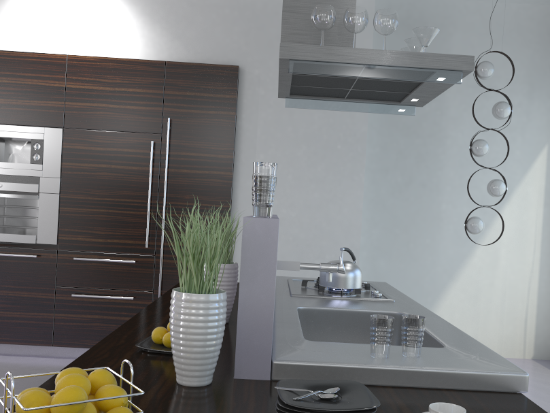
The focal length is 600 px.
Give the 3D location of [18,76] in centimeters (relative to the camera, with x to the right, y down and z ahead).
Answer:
(-209, -106, 501)

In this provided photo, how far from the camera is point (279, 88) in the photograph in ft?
11.5

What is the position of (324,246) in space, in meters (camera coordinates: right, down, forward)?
(0.42, 0.34, 5.05)

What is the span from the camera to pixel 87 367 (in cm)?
169

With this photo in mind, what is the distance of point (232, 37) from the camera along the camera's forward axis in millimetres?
5070

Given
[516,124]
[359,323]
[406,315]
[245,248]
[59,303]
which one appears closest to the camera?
[245,248]

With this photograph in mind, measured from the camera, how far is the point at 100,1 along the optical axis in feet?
16.6

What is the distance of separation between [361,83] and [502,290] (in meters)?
3.52

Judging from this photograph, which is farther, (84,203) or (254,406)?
(84,203)

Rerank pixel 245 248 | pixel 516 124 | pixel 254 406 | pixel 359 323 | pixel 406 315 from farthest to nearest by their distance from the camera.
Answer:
1. pixel 516 124
2. pixel 359 323
3. pixel 406 315
4. pixel 245 248
5. pixel 254 406

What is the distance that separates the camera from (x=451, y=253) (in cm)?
592

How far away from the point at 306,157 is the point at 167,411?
384 centimetres

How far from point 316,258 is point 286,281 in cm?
151

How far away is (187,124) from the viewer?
500 centimetres

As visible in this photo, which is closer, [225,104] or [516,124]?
[225,104]

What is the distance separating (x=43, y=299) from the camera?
16.4 ft

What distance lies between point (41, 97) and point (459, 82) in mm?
3542

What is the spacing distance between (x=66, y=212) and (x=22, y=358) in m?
1.25

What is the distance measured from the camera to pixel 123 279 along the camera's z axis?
4.99 meters

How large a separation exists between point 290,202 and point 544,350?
10.1 ft

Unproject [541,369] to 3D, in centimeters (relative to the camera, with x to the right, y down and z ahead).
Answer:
(247, 151, 549)

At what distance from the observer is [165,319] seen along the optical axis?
2.46 m

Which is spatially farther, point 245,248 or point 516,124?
point 516,124
